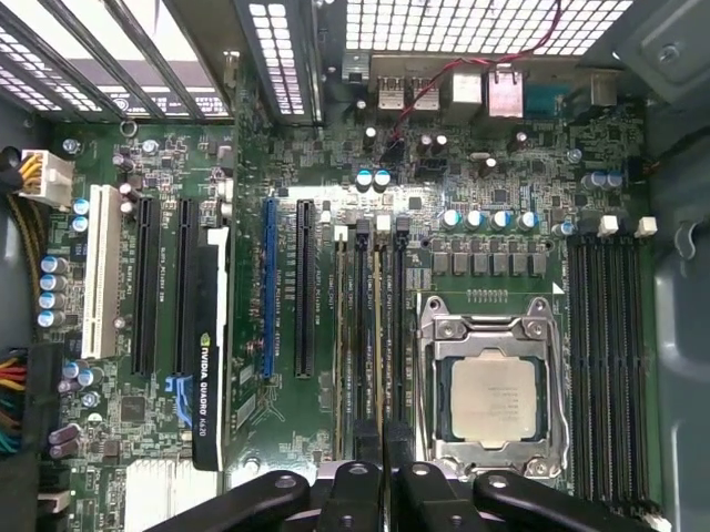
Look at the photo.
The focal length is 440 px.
1. Could you work out the distance between the CPU socket at (493, 394) and the black graphics card at (211, 345)?
[a] 14.1 centimeters [b] 26.2 centimeters
a
2. Not the pixel distance, the real one: how far is the point at (448, 205) from the point at (541, 246)?
[a] 2.7 centimeters [b] 5.5 centimeters [c] 10.9 centimeters [d] 21.7 centimeters
b
3. Which is more close to camera, the point at (203, 259) or the CPU socket at (493, 394)?
[a] the point at (203, 259) [b] the CPU socket at (493, 394)
a
4. The point at (316, 229): how much farther than the point at (485, 508)?
[a] 7.9 centimeters [b] 12.6 centimeters
b
